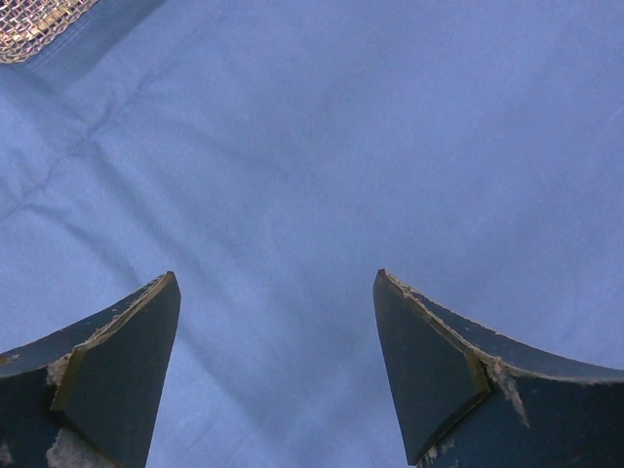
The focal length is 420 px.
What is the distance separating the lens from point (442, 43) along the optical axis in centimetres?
28.4

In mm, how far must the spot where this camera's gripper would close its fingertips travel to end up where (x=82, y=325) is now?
69

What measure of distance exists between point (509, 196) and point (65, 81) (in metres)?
0.286

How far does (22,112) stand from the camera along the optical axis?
0.781 ft

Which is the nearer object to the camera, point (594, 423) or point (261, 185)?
point (594, 423)

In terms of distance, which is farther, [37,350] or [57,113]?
[57,113]

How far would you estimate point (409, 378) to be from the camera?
112mm

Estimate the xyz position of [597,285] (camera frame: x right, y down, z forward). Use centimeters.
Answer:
(18.3, 3.3, 28.3)

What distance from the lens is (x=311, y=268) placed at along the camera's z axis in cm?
25.7

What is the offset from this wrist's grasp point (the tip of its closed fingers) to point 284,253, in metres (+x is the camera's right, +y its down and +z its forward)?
(-0.004, -0.006, 0.106)

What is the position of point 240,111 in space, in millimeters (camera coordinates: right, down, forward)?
(-45, -76, 259)

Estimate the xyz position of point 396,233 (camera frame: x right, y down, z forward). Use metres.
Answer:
(0.052, 0.000, 0.267)

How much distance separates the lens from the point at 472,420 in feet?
0.250

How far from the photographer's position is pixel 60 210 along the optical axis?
0.776ft

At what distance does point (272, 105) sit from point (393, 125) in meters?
0.078

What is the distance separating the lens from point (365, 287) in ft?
0.856

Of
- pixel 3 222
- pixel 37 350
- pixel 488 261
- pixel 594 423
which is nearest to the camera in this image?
pixel 594 423

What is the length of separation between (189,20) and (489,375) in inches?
10.55

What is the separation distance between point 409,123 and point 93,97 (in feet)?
0.649

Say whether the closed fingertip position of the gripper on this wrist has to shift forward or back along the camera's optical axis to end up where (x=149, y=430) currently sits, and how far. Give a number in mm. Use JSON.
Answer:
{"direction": "back", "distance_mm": 36}

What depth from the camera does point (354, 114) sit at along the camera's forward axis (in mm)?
270

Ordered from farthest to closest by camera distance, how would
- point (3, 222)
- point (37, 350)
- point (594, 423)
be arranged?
1. point (3, 222)
2. point (37, 350)
3. point (594, 423)

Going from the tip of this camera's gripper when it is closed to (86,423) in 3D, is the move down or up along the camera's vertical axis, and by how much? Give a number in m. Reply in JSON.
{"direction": "down", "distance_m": 0.018}

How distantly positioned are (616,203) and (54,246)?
35.6 cm

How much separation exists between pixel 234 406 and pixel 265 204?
0.395 feet

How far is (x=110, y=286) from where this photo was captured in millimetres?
237

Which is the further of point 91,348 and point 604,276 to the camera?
point 604,276
